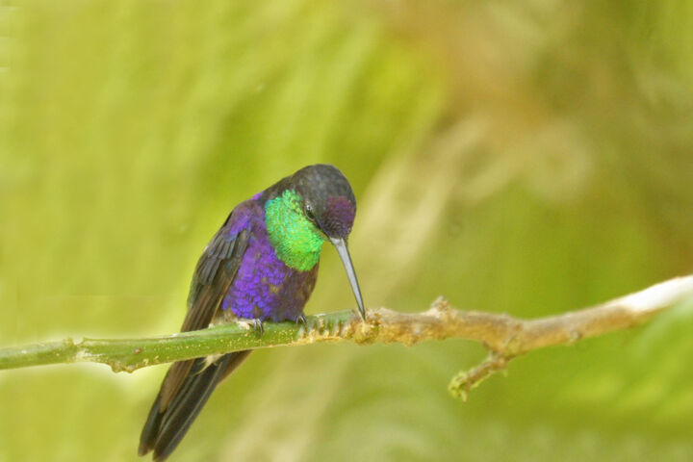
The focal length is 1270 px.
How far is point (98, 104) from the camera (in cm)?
35.7
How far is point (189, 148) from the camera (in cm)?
36.8
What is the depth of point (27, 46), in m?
0.342
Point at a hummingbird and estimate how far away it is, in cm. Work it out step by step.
Pixel: (254, 285)
Opposite edges: (139, 452), (335, 169)
Span in the image = sqrt((335 - 139)^2 + (452 - 169)^2) = 344 px
Actual span ≈ 8.3 cm
Distance = focal length * actual span / span in the image = 1270 * 8.3 / 344 = 30.6 cm
